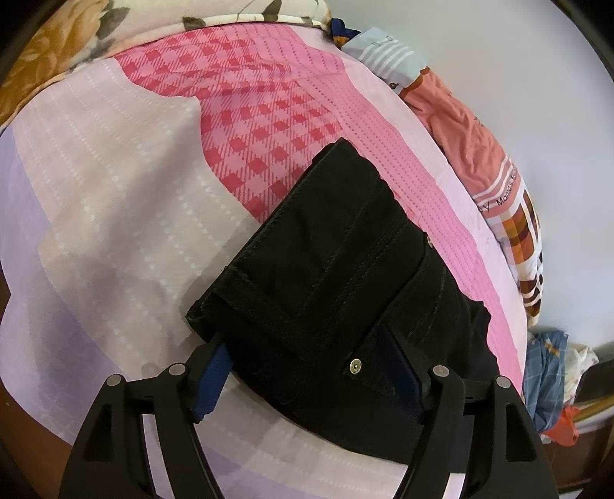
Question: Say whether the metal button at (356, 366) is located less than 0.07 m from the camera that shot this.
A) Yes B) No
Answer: B

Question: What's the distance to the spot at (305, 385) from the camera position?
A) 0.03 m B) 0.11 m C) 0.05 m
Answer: B

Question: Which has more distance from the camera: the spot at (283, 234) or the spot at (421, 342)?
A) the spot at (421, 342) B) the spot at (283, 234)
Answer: A

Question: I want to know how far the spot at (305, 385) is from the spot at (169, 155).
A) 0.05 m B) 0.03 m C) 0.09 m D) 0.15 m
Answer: D

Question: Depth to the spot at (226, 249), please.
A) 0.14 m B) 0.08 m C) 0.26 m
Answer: A

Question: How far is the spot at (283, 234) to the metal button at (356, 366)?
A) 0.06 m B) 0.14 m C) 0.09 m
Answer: C

